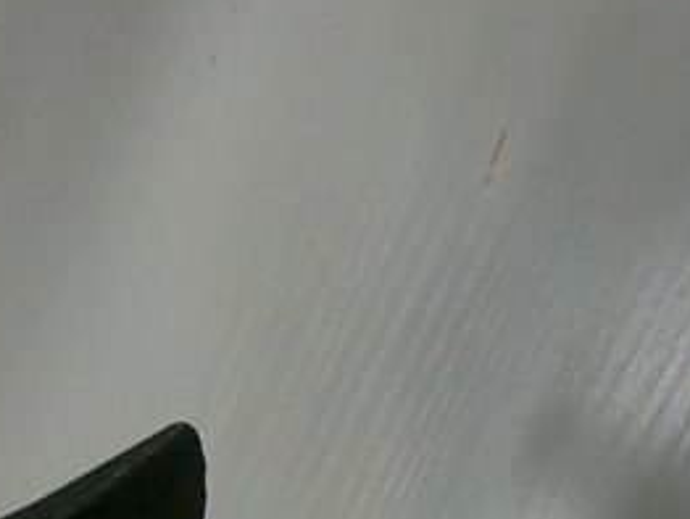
The depth gap between the surface at 435,420 and the farther surface at 48,122 is 9 centimeters.
The 3D distance between the surface at 38,233 and the surface at 32,56 comes to 5 centimeters.
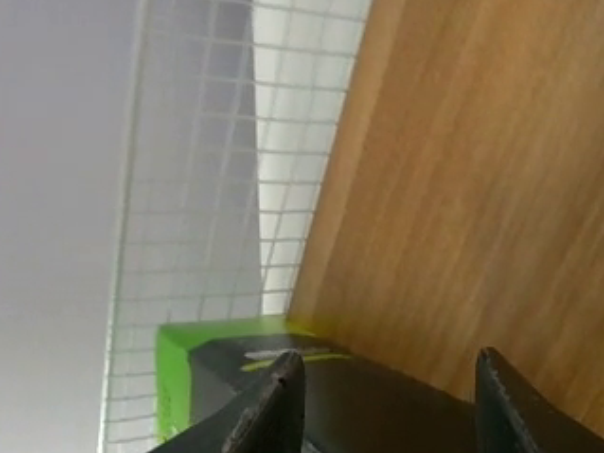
The depth gap between the surface at 247,378 and the farther surface at 14,25 is 16 centimeters.
The 3D distance between the surface at 25,84 and the surface at 14,25 comes to 3 centimeters.
